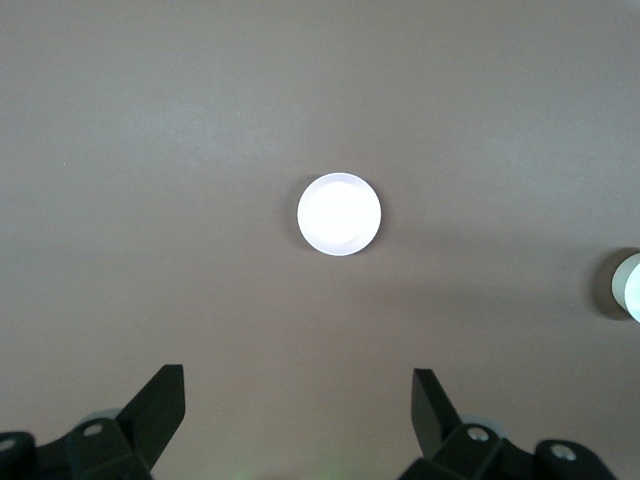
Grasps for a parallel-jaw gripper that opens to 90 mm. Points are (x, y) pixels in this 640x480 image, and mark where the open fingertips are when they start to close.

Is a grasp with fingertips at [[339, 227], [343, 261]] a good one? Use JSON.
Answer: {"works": true}

